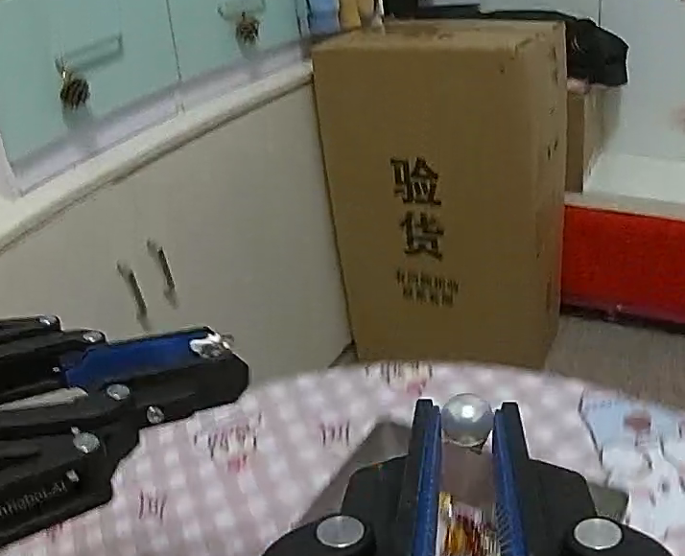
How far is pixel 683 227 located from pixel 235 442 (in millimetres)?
1212

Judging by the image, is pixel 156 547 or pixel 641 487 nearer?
pixel 641 487

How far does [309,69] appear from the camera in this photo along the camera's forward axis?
3.947ft

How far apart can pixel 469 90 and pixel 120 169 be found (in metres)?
0.595

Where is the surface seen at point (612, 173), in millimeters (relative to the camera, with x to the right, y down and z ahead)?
(704, -281, 1431)

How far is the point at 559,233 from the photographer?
1325 millimetres

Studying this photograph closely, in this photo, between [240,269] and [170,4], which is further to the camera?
[240,269]

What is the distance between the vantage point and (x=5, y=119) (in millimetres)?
763

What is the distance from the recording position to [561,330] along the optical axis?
1.525m

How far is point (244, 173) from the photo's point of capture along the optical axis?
1.081 metres

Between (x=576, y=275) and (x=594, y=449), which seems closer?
(x=594, y=449)

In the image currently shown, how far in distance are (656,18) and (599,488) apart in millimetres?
1484

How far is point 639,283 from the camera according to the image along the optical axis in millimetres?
1349

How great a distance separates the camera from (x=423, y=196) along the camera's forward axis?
1153 mm

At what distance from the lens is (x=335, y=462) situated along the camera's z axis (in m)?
0.391

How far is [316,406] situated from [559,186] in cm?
101.3

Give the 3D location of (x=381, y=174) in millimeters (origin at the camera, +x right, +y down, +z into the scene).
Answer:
(75, -206, 1178)

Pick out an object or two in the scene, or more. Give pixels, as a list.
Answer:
- pearl (470,418)
